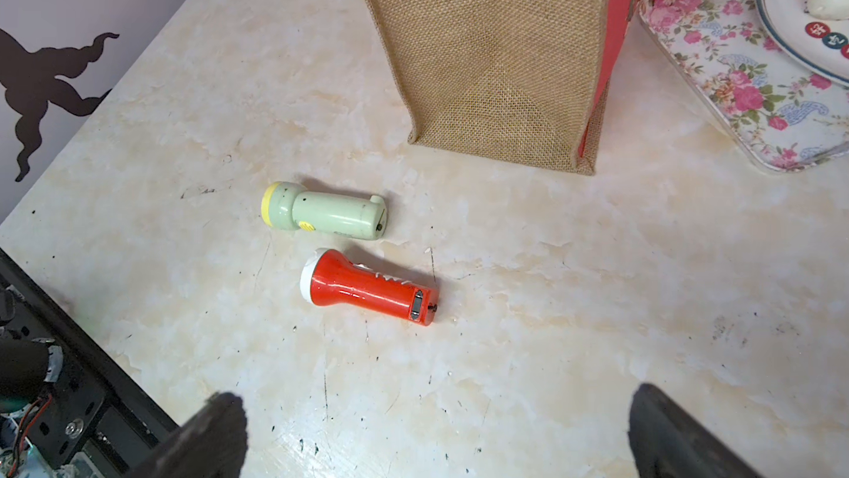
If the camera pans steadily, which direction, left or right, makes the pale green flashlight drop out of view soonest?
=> right
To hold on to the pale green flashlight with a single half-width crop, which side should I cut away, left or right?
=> right
